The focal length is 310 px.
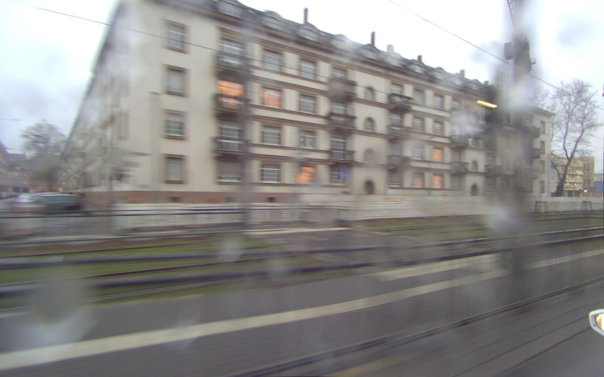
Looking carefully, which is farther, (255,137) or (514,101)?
(255,137)

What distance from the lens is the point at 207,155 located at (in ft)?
79.3

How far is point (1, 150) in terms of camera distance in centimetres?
2047

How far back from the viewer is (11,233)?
9748mm

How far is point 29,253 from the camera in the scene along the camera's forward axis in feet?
24.7

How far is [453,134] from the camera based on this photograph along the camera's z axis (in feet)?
128

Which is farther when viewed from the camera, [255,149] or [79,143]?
[79,143]

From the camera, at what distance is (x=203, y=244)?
9008mm

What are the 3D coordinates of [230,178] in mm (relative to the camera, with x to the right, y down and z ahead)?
(-6053, -924, 25310)

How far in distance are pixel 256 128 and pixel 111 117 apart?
42.0ft

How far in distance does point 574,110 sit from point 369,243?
56.9 m

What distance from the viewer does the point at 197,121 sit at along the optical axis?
23767 mm

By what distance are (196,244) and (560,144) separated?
68669 mm

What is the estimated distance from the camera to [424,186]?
3696 cm

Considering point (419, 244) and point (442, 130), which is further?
point (442, 130)

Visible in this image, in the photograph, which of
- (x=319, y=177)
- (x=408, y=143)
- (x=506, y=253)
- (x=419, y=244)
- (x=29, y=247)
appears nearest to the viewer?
(x=419, y=244)

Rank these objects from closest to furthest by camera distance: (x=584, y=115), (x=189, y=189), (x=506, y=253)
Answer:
(x=506, y=253) < (x=189, y=189) < (x=584, y=115)

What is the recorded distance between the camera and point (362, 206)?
1768 cm

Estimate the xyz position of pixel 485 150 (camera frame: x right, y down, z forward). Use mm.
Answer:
(3802, -811, 6504)

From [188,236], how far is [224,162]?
15394 millimetres

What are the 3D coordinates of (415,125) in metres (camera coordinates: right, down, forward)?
(13.02, -7.40, 36.39)

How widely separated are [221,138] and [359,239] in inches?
552

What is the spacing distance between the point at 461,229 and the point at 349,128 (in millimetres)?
18786
